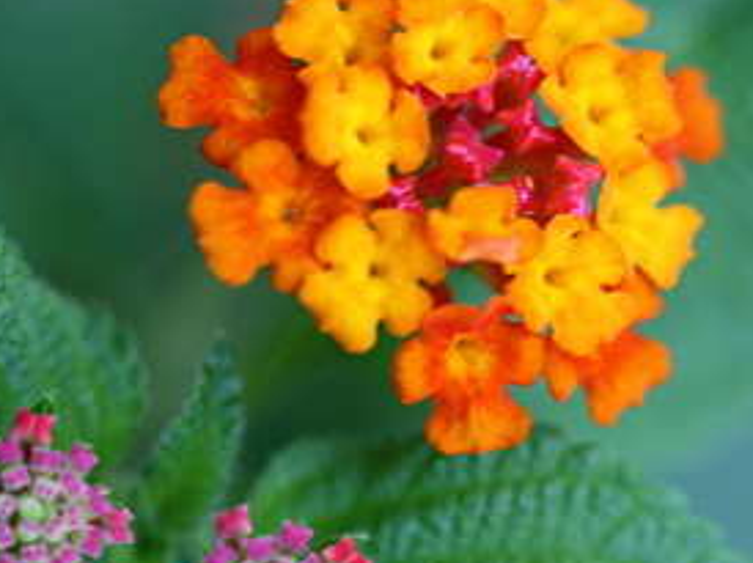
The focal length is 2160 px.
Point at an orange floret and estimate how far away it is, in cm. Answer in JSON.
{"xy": [267, 215], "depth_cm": 12.8}
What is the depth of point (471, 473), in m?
0.147
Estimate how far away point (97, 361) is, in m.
0.145
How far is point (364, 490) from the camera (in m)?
0.150
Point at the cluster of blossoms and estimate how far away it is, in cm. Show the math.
Location: (452, 168)
Opposite edges: (281, 20), (666, 355)
Apparent size = sqrt((666 - 281)^2 + (355 - 20)^2) = 510 px
True size: about 3.1 cm
Distance = focal length * true size / apparent size = 2160 * 3.1 / 510 = 13.1 cm
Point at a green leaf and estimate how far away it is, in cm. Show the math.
Location: (196, 451)
Opposite edges: (163, 531), (229, 347)
Apparent size = sqrt((229 - 163)^2 + (531 - 347)^2) = 195 px
True size: about 1.3 cm
Distance = focal length * true size / apparent size = 2160 * 1.3 / 195 = 14.4 cm
